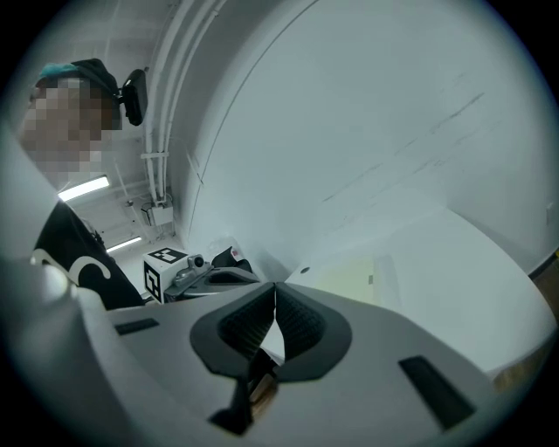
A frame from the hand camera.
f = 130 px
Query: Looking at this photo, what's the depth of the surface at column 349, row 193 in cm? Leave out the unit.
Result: 60.2
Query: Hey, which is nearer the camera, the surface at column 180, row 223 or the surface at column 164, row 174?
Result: surface at column 164, row 174
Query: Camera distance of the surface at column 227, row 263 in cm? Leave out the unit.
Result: 108.8
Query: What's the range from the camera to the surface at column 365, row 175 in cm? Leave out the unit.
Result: 53.2
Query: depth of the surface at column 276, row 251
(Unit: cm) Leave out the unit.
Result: 107.5
